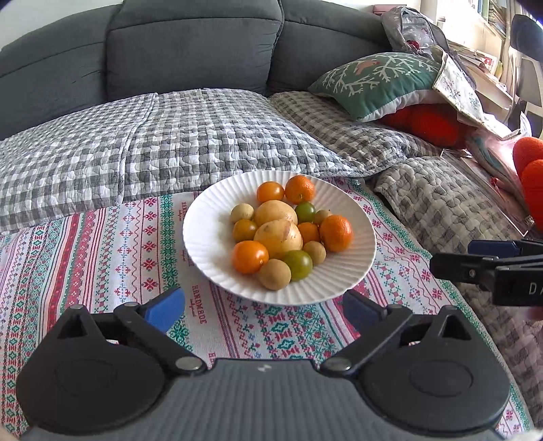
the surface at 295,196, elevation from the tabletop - 39 mm
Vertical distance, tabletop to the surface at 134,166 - 40 mm
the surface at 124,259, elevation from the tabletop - 0 mm
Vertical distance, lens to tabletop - 221 mm
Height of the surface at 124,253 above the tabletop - 0 mm
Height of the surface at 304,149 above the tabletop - 42 mm
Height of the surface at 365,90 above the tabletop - 136 mm
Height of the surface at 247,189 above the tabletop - 23 mm
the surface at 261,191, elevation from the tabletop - 38 mm
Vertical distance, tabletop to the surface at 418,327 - 144 mm
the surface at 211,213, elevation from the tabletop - 24 mm
